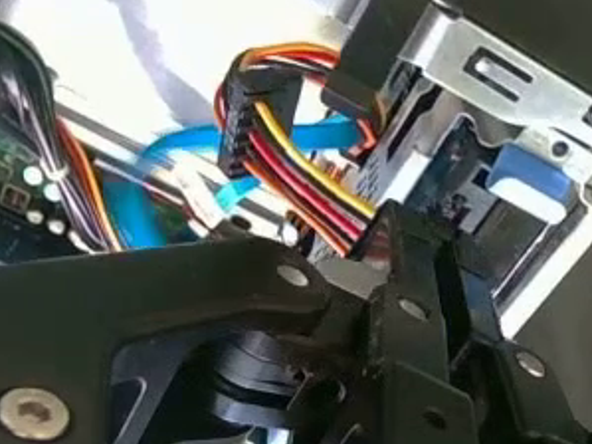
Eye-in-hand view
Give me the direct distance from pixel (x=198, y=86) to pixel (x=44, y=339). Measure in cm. 25.2
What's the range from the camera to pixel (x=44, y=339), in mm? 84
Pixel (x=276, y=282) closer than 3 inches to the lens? no
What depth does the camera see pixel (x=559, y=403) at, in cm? 11.9
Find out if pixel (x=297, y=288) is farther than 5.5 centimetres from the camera yes
